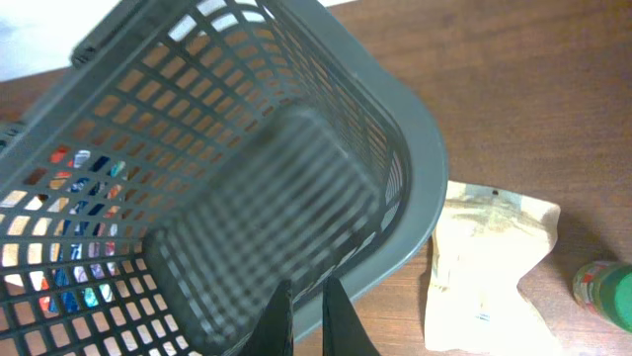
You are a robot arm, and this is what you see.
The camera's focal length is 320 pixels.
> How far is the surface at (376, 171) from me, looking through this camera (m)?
Roughly 0.388 metres
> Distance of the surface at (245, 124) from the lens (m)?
Roughly 0.474 metres
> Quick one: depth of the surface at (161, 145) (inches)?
Roughly 16.0 inches
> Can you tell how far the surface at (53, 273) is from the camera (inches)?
Roughly 15.2 inches
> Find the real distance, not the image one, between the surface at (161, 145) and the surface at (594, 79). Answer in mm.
Roughly 561 millimetres
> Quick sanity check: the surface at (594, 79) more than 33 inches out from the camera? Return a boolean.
False
